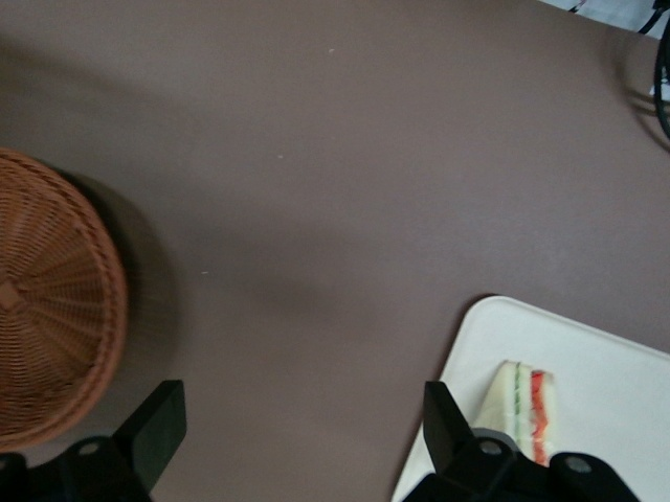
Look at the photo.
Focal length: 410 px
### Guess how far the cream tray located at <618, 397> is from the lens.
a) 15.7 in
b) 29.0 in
a

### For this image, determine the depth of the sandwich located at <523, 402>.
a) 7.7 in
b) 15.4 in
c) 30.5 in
b

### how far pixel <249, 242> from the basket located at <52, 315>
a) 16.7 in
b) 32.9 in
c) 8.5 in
c

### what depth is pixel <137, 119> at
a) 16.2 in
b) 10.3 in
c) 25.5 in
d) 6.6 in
a

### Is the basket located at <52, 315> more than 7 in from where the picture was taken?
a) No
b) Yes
b

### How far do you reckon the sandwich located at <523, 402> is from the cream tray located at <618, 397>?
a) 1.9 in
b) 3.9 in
b

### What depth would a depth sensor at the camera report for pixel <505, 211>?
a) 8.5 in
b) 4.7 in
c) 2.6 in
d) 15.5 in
d

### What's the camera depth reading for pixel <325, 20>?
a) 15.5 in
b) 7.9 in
a

